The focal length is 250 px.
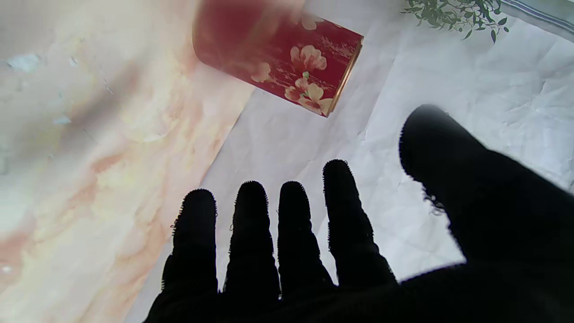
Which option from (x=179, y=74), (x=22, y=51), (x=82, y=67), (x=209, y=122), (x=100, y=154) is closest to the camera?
(x=22, y=51)

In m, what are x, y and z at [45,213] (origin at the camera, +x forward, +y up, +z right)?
(0.197, -0.045, -0.201)

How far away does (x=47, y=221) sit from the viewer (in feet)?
0.660

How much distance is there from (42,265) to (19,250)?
36 mm

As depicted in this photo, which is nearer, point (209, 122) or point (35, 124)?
point (35, 124)

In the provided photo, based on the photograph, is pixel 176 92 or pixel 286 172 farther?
pixel 286 172

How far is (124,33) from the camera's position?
198mm

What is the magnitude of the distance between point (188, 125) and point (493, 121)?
617mm

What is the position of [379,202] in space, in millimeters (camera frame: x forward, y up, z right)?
(437, -78, 157)

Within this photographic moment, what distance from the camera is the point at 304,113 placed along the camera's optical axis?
513 millimetres

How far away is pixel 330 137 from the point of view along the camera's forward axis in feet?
1.604

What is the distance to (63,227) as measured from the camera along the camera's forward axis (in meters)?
0.219

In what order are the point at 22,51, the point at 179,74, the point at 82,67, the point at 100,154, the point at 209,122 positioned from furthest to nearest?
the point at 209,122 → the point at 179,74 → the point at 100,154 → the point at 82,67 → the point at 22,51

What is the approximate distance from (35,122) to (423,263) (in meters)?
0.496

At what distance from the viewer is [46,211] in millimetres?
197

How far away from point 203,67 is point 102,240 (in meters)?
0.242

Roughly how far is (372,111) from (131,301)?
54.9 centimetres

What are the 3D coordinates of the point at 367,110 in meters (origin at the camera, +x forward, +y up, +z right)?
(0.510, 0.100, 0.158)

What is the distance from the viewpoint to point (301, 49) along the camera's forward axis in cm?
25.1

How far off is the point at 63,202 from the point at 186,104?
0.558ft

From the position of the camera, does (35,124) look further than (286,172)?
No

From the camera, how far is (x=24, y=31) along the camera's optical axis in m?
0.137

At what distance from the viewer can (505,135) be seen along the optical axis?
520 mm
